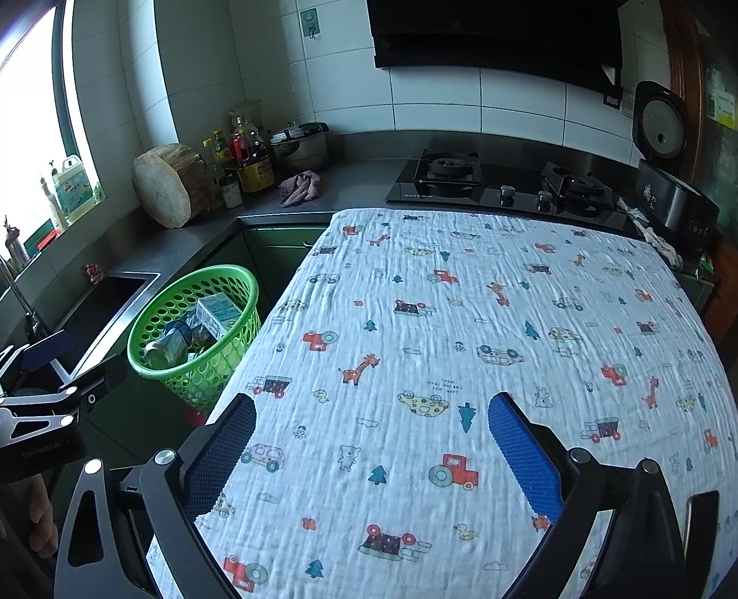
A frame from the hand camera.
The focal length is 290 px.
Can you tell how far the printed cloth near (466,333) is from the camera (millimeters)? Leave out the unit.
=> 345
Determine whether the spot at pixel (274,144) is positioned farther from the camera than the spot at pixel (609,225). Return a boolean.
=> True
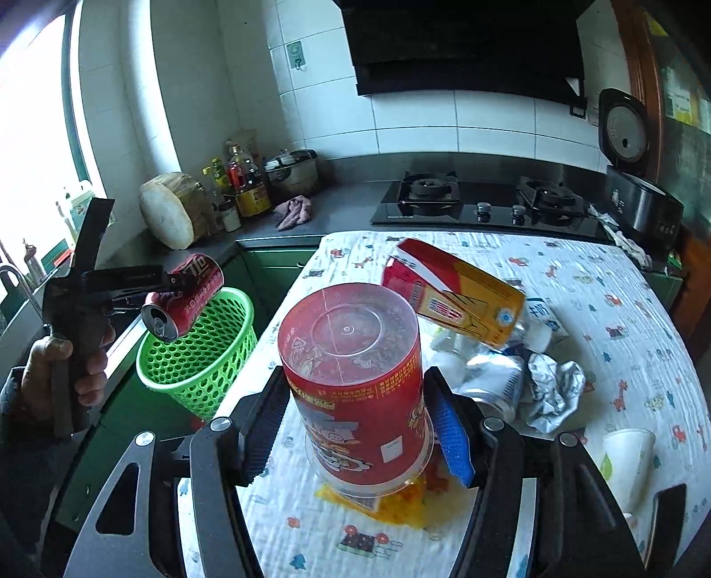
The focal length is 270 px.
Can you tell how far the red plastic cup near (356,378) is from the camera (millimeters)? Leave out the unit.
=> 90
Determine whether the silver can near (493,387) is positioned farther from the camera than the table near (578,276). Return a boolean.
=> False
